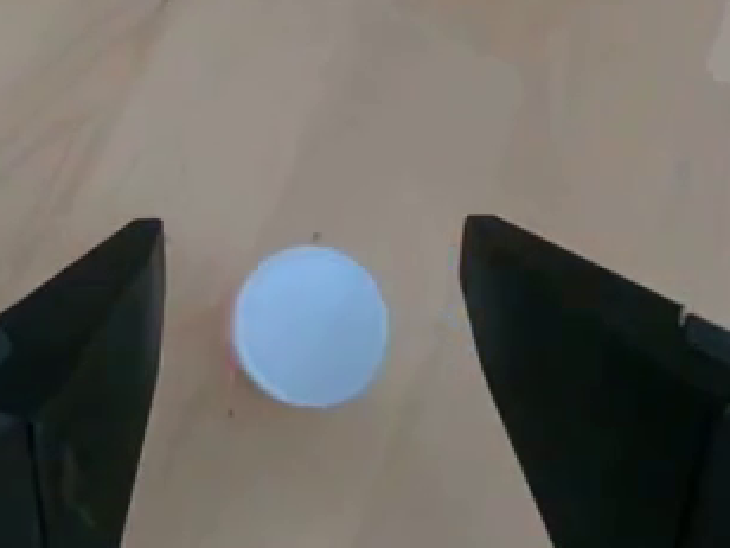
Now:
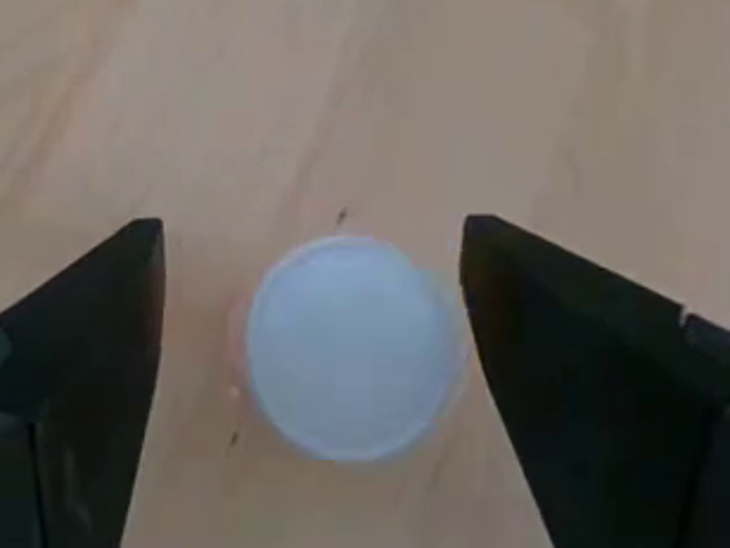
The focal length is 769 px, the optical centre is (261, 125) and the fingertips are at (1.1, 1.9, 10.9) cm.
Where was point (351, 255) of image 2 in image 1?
[313, 259]
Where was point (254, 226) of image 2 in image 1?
[244, 240]
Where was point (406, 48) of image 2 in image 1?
[365, 98]
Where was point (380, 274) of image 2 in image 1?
[336, 273]
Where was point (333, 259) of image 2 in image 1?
[299, 263]
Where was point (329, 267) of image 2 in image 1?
[296, 268]
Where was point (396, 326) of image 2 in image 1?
[351, 314]
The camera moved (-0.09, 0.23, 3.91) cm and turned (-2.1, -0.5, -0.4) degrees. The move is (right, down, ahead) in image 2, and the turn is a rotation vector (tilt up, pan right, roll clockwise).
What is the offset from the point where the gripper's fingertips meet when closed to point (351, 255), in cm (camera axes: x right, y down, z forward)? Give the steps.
In image 1: (313, 259)
Lens distortion: small
Without the rotation = (313, 259) rotated by (2.1, 0.5, 0.4) degrees = (319, 231)
Disparity in x = 319 - 351 = -32 px
Pixels from centre = 319 - 261 = 58 px
Depth = (focal length * move right - pixels from centre * move ahead) / disparity = (769 * (-0.09) - 58 * 3.91) / (-32) = (-69.21 - 226.78) / (-32) = -295.99 / (-32) = 9.2 cm
Right of the camera = (x - centre x) * depth / focal length = (351 - 261) * 9.2 / 769 = 1.1 cm
Down from the camera = (y - centre y) * depth / focal length = (255 - 125) * 9.2 / 769 = 1.6 cm
From the fingertips = (right, down, depth) - fingertips = (1.1, 1.6, 9.2) - (1.1, 1.9, 10.9) = (0.0, -0.3, -1.7) cm
Would the fingertips close on that exact spot? yes
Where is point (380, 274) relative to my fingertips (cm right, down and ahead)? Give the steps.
In image 1: (336, 273)
Lens distortion: small
Without the rotation = (336, 273) rotated by (2.1, 0.5, 0.4) degrees = (341, 245)
Disparity in x = 341 - 380 = -39 px
Pixels from centre = 341 - 261 = 80 px
Depth = (focal length * move right - pixels from centre * move ahead) / disparity = (769 * (-0.09) - 80 * 3.91) / (-39) = (-69.21 - 312.8) / (-39) = -382.01 / (-39) = 9.8 cm
Right of the camera = (x - centre x) * depth / focal length = (380 - 261) * 9.8 / 769 = 1.5 cm
Down from the camera = (y - centre y) * depth / focal length = (274 - 125) * 9.8 / 769 = 1.9 cm
From the fingertips = (right, down, depth) - fingertips = (1.5, 1.9, 9.8) - (1.1, 1.9, 10.9) = (0.4, 0.0, -1.1) cm
Would the fingertips close on that exact spot? yes
